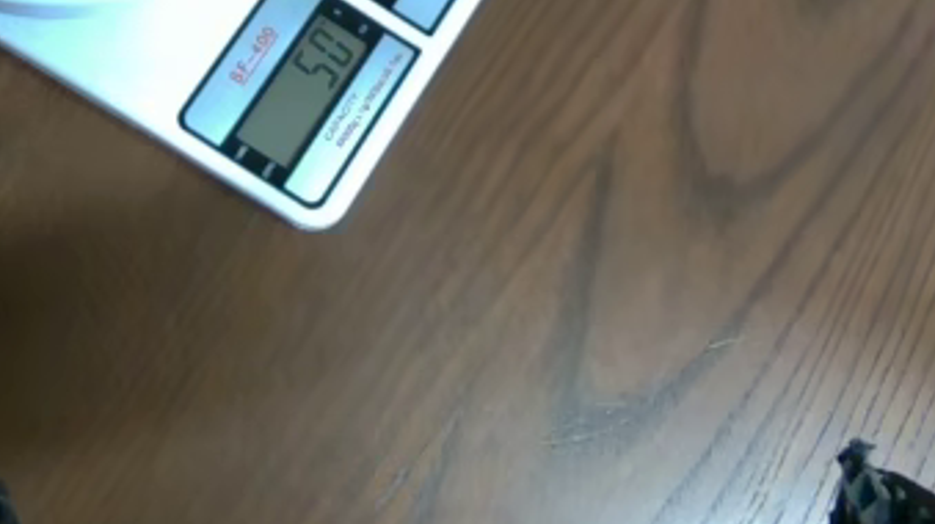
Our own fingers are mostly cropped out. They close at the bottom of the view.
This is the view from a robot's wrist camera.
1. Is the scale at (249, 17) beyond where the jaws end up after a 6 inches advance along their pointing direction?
Yes
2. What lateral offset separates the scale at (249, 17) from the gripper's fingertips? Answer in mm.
Left by 59 millimeters
